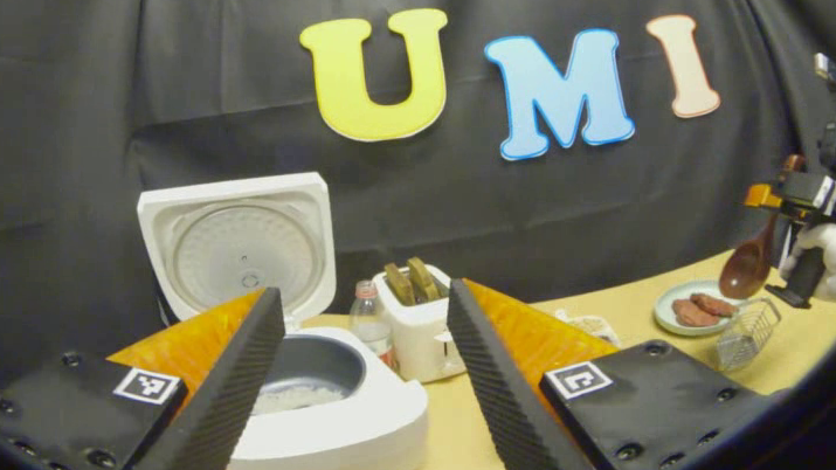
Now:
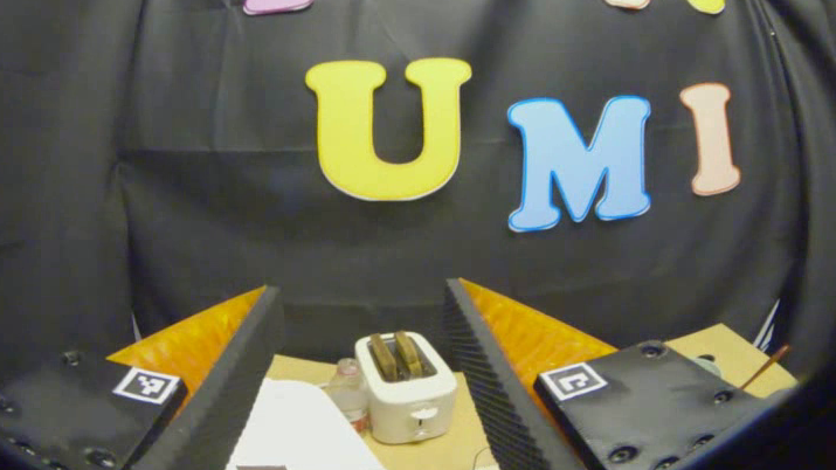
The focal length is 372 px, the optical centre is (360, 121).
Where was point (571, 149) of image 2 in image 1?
[548, 79]
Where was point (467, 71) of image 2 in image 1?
[443, 18]
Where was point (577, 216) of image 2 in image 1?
[565, 142]
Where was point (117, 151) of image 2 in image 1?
[131, 129]
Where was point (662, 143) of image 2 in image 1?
[635, 70]
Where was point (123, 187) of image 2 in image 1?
[140, 161]
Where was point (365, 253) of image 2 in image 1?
[371, 192]
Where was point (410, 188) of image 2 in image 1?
[405, 126]
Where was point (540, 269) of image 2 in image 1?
[539, 197]
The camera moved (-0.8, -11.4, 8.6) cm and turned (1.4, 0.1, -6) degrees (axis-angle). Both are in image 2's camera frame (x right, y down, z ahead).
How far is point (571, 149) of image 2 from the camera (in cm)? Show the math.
In image 1: (548, 79)
Lens distortion: too large to triangulate
Depth ~ 72.6 cm
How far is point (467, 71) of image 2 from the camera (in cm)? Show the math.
In image 1: (443, 18)
Lens distortion: too large to triangulate
Depth ~ 78.2 cm
